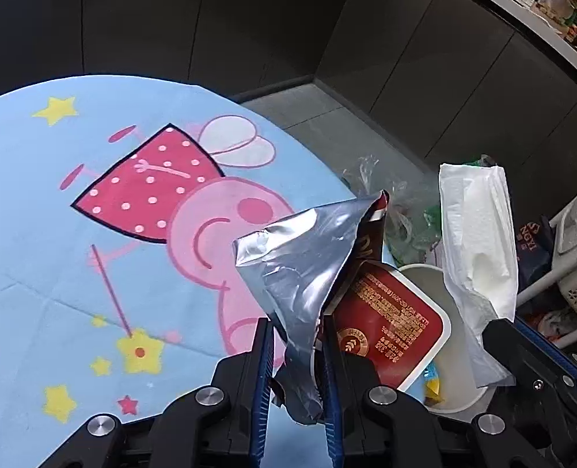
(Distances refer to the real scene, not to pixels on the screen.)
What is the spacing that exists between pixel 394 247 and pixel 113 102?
882 mm

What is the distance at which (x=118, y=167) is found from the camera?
27.4 centimetres

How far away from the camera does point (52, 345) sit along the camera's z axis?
18.2cm

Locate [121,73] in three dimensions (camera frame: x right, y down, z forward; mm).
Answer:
(-435, -419, 779)

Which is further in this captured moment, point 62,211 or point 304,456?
point 62,211

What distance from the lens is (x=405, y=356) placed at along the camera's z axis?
12.6cm

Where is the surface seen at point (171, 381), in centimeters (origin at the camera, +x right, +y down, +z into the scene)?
(-7.3, 9.0, 19.6)

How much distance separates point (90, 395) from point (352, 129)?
138.8 centimetres

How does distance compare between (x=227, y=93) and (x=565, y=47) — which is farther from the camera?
(x=227, y=93)

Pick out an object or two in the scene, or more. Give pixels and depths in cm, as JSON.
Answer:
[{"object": "wrapper", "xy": [481, 252], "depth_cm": 15.0}]

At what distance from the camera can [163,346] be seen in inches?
8.14

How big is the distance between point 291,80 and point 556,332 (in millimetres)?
1352

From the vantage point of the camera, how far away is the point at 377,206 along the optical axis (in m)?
0.12

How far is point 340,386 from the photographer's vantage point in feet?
0.27

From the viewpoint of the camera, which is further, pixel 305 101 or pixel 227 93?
pixel 305 101

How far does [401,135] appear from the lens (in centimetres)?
135.4

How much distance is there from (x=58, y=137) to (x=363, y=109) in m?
1.34

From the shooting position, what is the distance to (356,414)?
7.2cm
